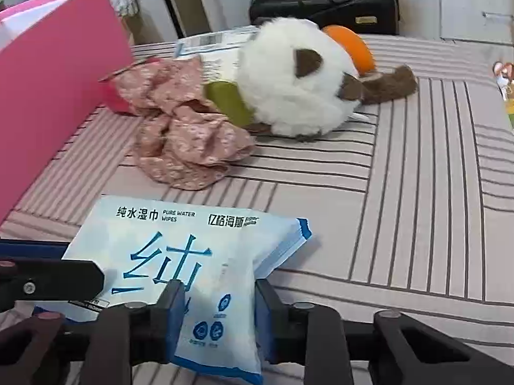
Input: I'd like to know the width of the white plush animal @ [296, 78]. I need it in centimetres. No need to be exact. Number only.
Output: 8
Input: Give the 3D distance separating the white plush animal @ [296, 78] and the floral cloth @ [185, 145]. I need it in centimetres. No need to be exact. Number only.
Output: 7
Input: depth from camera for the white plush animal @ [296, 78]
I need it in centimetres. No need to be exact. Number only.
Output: 21
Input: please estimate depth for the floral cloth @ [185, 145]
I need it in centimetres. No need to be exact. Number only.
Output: 22
